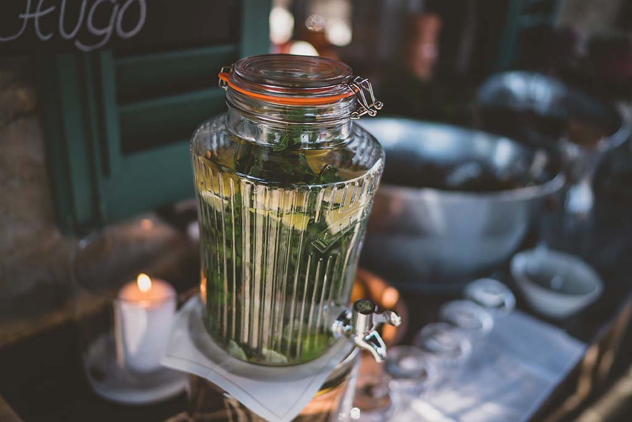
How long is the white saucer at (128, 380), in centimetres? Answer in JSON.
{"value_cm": 11.9}
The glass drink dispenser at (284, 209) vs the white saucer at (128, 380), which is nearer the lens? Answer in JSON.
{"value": "glass drink dispenser"}
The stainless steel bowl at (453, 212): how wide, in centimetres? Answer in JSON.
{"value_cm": 30.5}
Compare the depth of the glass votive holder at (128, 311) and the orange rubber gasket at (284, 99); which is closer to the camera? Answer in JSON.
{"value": "orange rubber gasket"}
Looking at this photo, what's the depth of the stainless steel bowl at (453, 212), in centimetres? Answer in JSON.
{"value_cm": 104.5}
